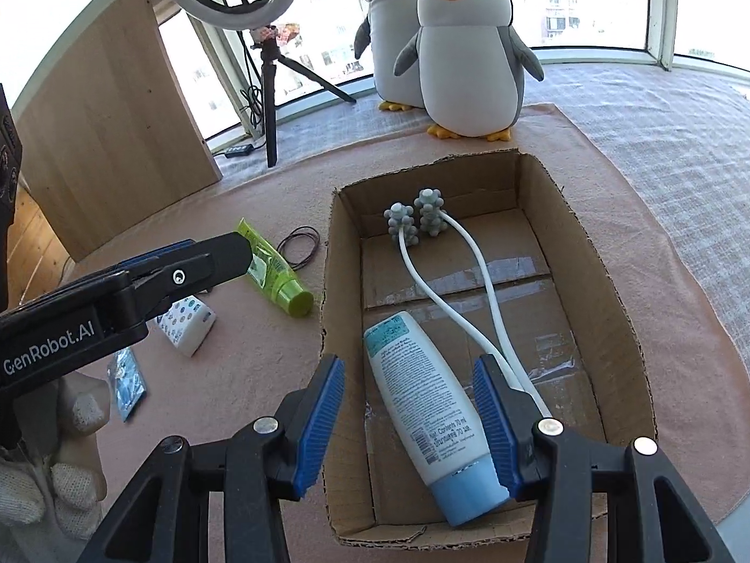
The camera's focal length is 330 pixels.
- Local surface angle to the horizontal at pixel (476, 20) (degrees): 86
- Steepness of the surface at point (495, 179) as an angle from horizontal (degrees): 88
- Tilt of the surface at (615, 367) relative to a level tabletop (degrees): 80
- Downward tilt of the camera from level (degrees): 51
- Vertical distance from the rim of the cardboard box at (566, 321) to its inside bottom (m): 0.057
